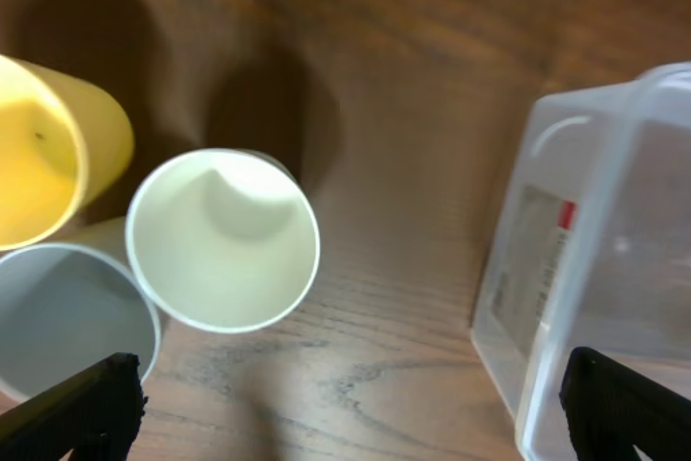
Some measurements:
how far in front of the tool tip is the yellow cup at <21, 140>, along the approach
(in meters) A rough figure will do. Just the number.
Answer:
0.14
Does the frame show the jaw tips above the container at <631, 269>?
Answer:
no
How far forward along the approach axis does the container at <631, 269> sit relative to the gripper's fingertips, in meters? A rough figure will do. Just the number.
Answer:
0.18
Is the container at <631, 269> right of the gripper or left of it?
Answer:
right
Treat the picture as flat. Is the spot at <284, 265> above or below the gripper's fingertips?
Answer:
above
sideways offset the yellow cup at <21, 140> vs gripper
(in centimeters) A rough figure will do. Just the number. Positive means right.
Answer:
-16
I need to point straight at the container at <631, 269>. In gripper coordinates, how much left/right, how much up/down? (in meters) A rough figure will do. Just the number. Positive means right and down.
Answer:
[0.19, 0.09]
